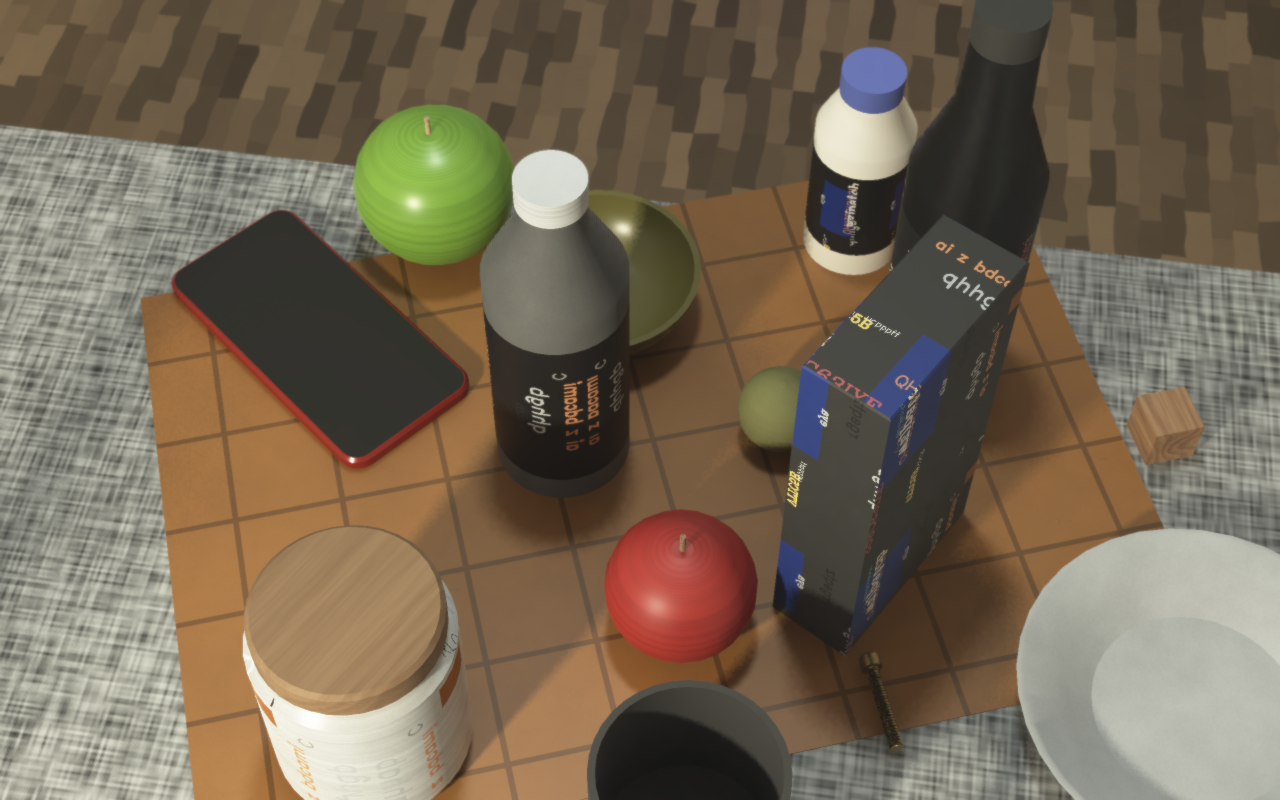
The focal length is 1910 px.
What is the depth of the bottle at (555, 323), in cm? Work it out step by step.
Actual size ≈ 6.0 cm
Edges: (485, 326), (629, 321)
Size in the image = √((629 − 485)² + (326 − 321)²) = 144 px
Distance = focal length × actual size / size in the image = 1910 × 6.0 / 144 = 79.6 cm
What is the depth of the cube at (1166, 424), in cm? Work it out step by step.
Actual size ≈ 3.3 cm
Edges: (1130, 432), (1200, 418)
Size in the image = √((1200 − 1130)² + (432 − 418)²) = 71 px
Distance = focal length × actual size / size in the image = 1910 × 3.3 / 71 = 88.8 cm
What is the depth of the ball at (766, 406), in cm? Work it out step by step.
Actual size ≈ 3.7 cm
Edges: (762, 447), (771, 367)
Size in the image = √((771 − 762)² + (447 − 367)²) = 81 px
Distance = focal length × actual size / size in the image = 1910 × 3.7 / 81 = 87.2 cm
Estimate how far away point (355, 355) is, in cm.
92.0
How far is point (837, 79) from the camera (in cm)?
199.2
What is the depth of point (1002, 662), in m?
0.835
